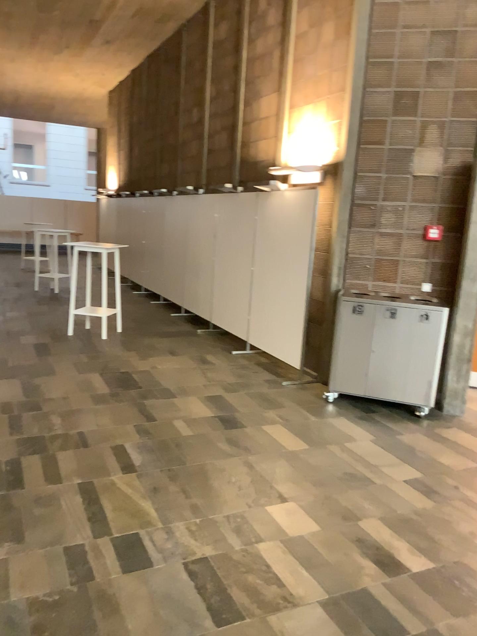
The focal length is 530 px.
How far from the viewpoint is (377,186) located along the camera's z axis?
196 inches

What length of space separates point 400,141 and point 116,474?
379 centimetres

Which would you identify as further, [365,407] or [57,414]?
[365,407]

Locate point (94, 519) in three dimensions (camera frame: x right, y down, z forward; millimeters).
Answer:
(-748, 1088, 2752)

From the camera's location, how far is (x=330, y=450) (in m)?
3.82

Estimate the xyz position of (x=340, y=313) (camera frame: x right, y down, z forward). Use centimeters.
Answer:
(92, 2, 470)

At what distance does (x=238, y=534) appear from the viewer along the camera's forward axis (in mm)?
2707

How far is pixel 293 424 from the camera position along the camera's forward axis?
4.23 m

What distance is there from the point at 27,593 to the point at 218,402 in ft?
8.28

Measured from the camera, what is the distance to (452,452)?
3877mm

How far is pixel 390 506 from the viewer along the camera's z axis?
3078 millimetres

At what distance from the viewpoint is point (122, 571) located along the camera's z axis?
2.37 meters

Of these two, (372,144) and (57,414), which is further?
(372,144)

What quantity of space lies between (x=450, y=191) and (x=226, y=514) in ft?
11.6

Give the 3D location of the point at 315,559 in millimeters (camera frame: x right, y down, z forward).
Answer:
(378, 1201, 2551)

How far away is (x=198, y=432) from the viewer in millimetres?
3939

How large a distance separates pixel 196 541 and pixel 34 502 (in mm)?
946

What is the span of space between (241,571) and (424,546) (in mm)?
992

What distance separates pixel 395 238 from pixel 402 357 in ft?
3.82

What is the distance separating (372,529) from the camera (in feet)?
9.31
